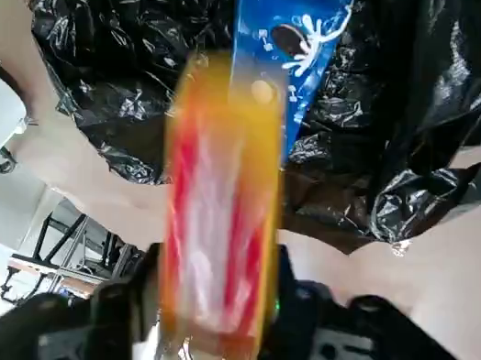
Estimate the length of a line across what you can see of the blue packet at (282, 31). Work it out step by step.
True span ≈ 5.3 cm
Edge pixels: (237, 12), (332, 53)
Span in pixels = √((332 - 237)² + (53 - 12)²) = 103 px
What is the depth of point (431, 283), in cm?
62.8
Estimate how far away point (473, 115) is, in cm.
15.4
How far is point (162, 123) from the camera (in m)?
0.338
